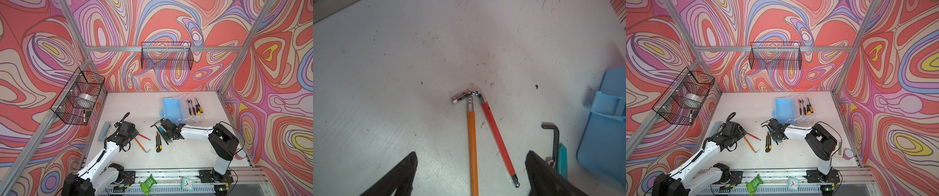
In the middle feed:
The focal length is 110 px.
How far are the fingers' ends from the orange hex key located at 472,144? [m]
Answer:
Roughly 0.073 m.
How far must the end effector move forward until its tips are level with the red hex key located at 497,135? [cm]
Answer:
Roughly 7.0 cm.
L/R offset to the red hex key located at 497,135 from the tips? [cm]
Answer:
4.6 cm right.
